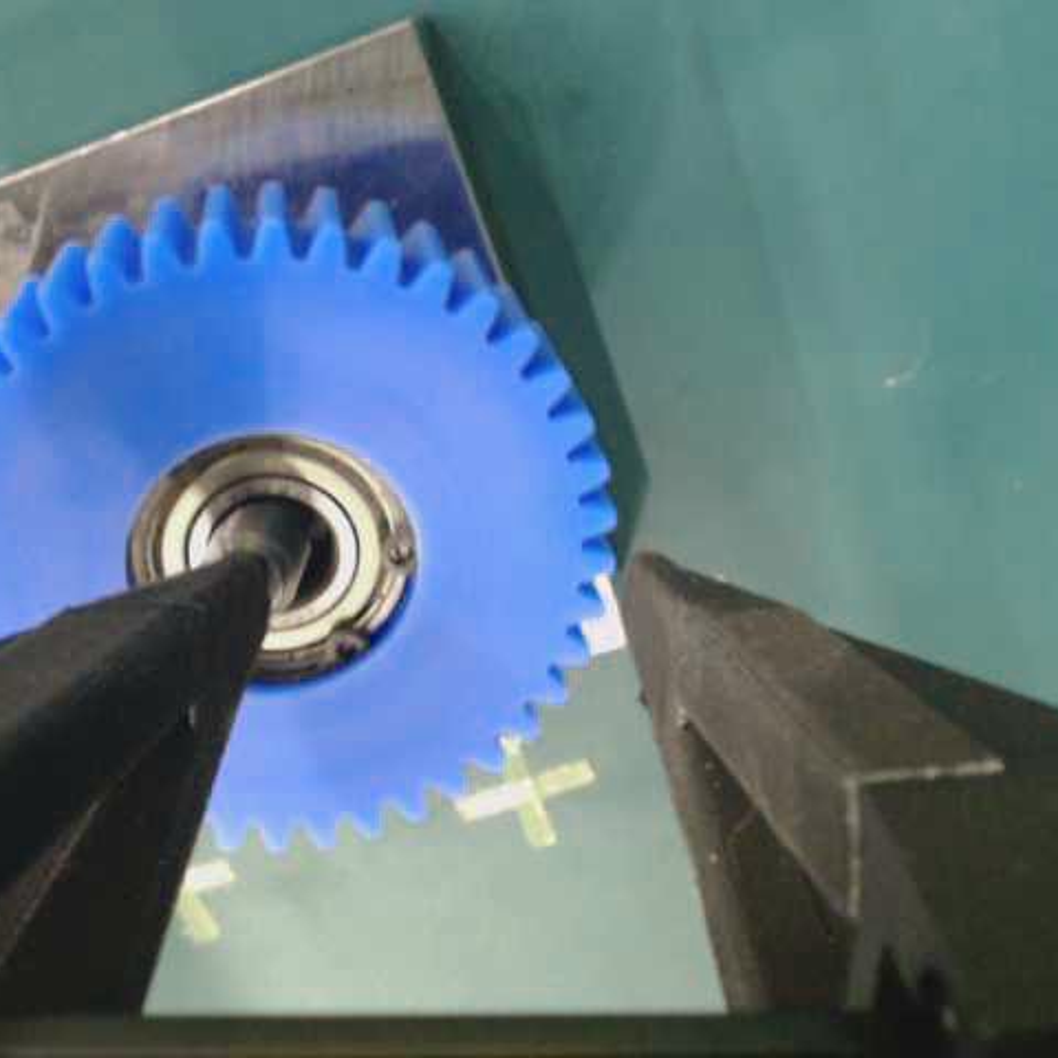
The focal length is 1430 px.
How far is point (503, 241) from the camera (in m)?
0.226
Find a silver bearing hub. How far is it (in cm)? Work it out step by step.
Pixel: (267, 494)
Opposite edges: (177, 467), (382, 624)
Size in pixels = √((382 - 177)² + (624 - 467)²) = 258 px
Real size ≈ 3.2 cm
Distance = focal length × real size / size in pixels = 1430 × 3.2 / 258 = 17.7 cm
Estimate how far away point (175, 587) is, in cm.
13.9
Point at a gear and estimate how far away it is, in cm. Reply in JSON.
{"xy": [179, 342], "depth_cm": 16.3}
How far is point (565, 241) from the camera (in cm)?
22.6
